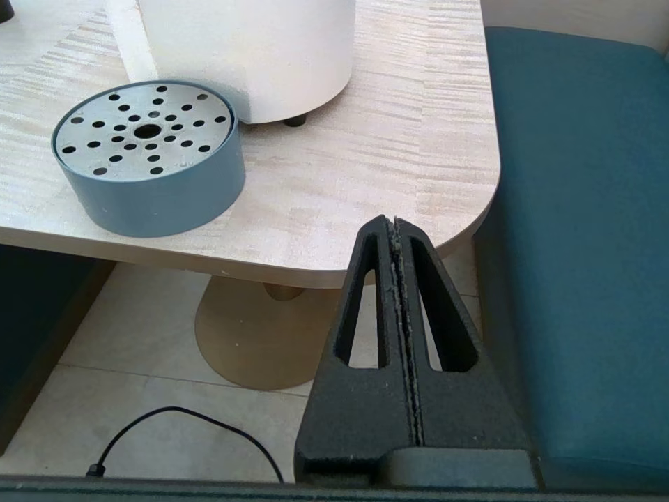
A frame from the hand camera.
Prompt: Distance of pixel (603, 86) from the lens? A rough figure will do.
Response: 101 centimeters

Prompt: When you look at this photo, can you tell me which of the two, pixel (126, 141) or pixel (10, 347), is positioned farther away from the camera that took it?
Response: pixel (10, 347)

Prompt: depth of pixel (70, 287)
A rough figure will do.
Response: 107 centimeters

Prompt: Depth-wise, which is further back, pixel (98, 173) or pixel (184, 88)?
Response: pixel (184, 88)

